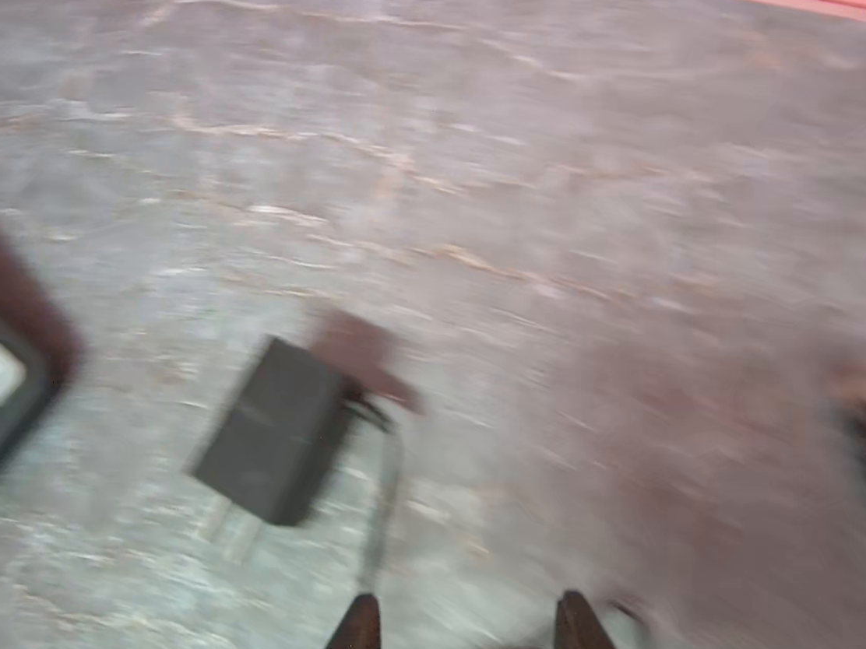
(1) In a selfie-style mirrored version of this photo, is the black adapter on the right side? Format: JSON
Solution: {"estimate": "yes"}
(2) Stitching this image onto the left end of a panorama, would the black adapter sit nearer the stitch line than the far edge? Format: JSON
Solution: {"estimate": "no"}
